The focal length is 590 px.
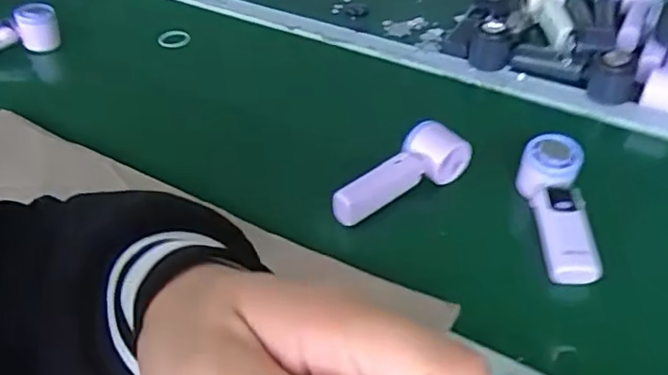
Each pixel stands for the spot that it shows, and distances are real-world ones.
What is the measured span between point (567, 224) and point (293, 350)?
0.487m

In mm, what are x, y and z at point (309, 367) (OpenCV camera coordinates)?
(-7, 49, 162)

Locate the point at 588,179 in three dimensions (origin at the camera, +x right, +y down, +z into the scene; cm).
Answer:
(36.6, -1.1, 85.1)

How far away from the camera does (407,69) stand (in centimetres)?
87.3

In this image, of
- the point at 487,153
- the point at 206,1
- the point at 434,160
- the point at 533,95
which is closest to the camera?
the point at 434,160

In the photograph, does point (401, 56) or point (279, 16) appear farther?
point (279, 16)

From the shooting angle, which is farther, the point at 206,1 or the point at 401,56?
the point at 206,1

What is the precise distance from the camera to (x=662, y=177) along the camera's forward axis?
800 millimetres

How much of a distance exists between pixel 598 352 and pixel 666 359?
0.100 meters

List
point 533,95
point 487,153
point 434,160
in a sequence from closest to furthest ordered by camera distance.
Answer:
point 434,160 < point 533,95 < point 487,153

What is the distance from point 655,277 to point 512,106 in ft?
1.174

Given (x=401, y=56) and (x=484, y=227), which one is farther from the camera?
(x=484, y=227)

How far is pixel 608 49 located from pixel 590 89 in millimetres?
55

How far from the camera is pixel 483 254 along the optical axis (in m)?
0.981

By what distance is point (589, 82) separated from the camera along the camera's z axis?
77.8 centimetres

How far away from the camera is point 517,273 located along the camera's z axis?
38.27 inches

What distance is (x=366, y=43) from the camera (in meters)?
0.914

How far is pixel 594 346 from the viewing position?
0.993 meters

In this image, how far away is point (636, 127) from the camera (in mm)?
740

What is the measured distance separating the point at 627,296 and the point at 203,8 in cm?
85.8

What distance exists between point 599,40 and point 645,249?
1.081 ft

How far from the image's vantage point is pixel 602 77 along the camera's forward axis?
2.533 feet

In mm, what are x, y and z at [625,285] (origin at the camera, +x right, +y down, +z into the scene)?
(459, 155, 934)
